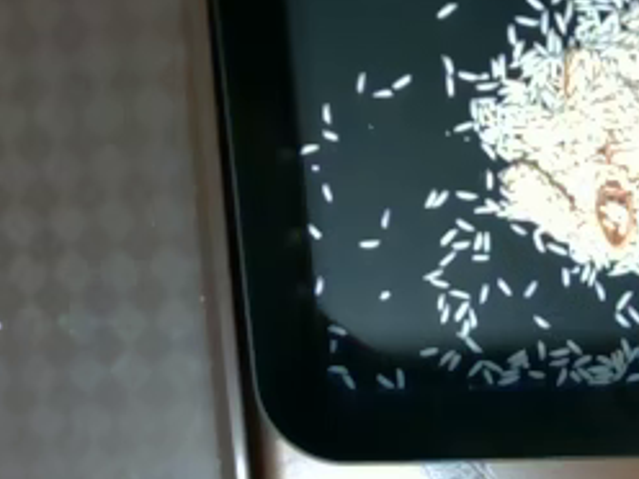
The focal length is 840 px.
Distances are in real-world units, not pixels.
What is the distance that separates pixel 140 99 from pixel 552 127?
0.13 metres

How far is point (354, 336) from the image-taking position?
0.28m

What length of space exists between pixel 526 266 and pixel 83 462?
17.3cm

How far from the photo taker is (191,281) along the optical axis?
0.942ft

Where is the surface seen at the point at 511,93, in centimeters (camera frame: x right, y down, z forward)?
(6.0, -4.5, 25.6)

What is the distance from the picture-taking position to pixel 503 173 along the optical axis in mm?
259

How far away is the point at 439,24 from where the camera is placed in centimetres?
25.9

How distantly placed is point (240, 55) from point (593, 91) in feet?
0.35

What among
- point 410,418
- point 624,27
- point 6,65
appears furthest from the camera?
point 6,65

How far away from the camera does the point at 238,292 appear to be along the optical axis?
283 mm

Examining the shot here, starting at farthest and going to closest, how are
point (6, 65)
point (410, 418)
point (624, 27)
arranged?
1. point (6, 65)
2. point (410, 418)
3. point (624, 27)

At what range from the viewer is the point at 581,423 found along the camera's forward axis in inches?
9.92

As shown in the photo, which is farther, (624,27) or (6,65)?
(6,65)

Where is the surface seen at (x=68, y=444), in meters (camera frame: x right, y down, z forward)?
(-0.090, 0.074, 0.306)

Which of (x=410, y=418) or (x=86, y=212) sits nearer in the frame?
(x=410, y=418)

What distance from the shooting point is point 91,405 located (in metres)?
0.30

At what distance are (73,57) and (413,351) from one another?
0.488ft

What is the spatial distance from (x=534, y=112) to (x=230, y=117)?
92 mm

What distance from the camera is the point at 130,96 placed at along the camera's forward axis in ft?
0.93

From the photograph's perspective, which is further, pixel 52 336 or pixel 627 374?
pixel 52 336

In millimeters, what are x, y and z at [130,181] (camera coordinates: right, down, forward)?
(-63, -19, 288)

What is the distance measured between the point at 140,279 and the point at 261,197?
5.9 centimetres

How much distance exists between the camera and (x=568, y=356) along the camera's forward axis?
0.862 feet
